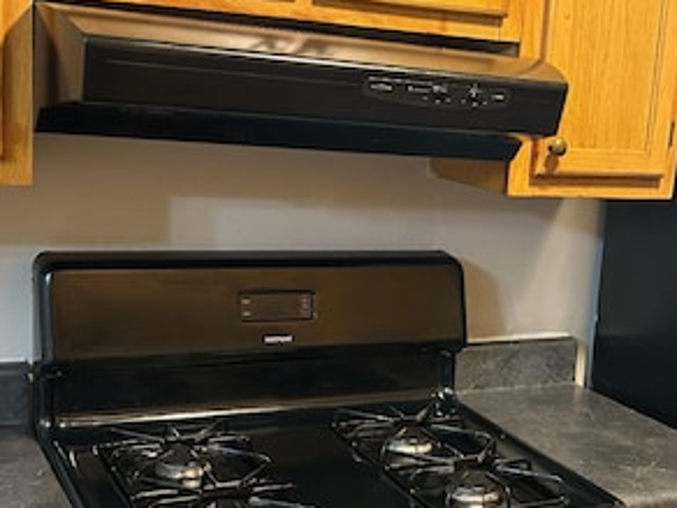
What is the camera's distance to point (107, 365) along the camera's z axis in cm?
189

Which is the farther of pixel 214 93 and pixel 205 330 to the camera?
pixel 205 330

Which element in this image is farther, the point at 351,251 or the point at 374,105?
the point at 351,251

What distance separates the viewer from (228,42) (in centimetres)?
151

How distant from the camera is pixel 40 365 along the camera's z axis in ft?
6.15

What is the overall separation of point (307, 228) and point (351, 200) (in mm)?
106

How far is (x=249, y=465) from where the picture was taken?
1804mm

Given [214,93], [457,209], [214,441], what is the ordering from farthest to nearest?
[457,209] → [214,441] → [214,93]

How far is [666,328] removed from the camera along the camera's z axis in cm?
215

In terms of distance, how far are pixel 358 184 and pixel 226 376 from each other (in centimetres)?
46

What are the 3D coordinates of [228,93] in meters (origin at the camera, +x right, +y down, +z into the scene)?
(-0.15, -0.22, 1.52)

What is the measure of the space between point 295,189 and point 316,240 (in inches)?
4.3

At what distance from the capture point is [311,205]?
6.91ft

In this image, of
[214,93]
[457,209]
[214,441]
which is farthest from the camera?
[457,209]

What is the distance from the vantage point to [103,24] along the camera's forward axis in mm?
1480

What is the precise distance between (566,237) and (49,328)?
44.0 inches

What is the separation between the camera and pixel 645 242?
2.22 metres

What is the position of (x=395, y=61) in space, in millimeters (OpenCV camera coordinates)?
(86, -286, 1611)

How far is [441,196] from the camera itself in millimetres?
2206

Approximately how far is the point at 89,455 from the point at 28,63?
0.64 meters

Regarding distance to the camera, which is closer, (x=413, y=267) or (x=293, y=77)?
(x=293, y=77)

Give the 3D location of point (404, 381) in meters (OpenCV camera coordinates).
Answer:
(0.13, 0.26, 2.15)

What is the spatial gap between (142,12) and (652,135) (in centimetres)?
95
